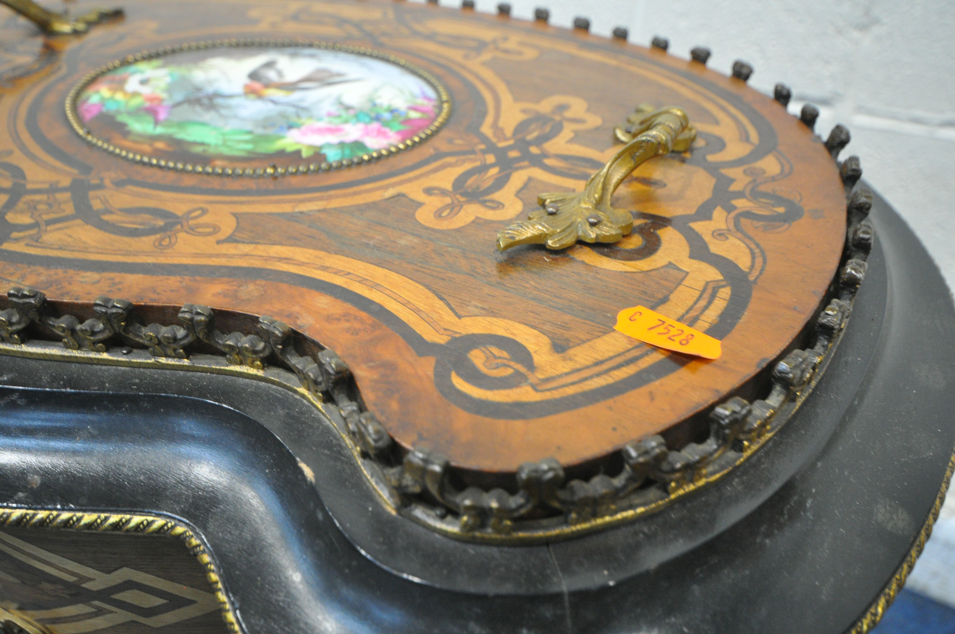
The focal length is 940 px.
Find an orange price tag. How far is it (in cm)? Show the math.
Location: (666, 332)
Endpoints: (617, 315), (722, 352)
Span in pixels = sqrt((722 - 617)^2 + (352 - 315)^2) = 111 px
Real span ≈ 3.5 cm
Distance from the camera = focal length * real span / span in pixels = 940 * 3.5 / 111 = 29.6 cm
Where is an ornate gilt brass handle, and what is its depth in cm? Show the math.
Location: (601, 186)
Endpoints: (499, 249), (685, 114)
Span in pixels = sqrt((685 - 499)^2 + (249 - 114)^2) = 230 px
Real span ≈ 8.5 cm
Distance from the camera = focal length * real span / span in pixels = 940 * 8.5 / 230 = 34.7 cm
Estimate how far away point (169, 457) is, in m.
0.31
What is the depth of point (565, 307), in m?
0.31
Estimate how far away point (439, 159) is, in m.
0.39
